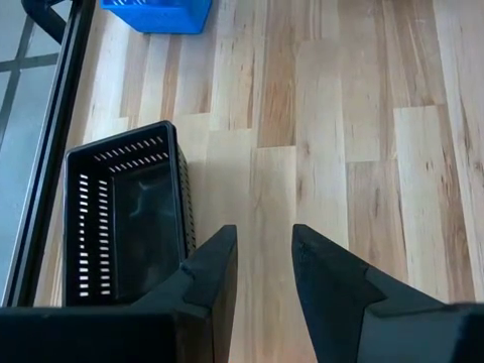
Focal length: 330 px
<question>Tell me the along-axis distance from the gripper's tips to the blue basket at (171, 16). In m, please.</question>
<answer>around 0.292m</answer>
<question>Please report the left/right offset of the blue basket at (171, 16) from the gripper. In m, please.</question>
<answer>0.083m to the left</answer>
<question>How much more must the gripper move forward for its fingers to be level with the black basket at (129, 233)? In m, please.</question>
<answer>around 0.187m</answer>
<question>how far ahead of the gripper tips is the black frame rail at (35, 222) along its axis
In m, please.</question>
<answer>around 0.215m</answer>
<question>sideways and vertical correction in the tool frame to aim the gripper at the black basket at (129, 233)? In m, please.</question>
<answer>0.118m to the left and 0.099m down</answer>
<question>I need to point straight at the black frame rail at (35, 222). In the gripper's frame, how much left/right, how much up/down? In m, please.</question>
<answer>0.228m to the left and 0.101m down</answer>
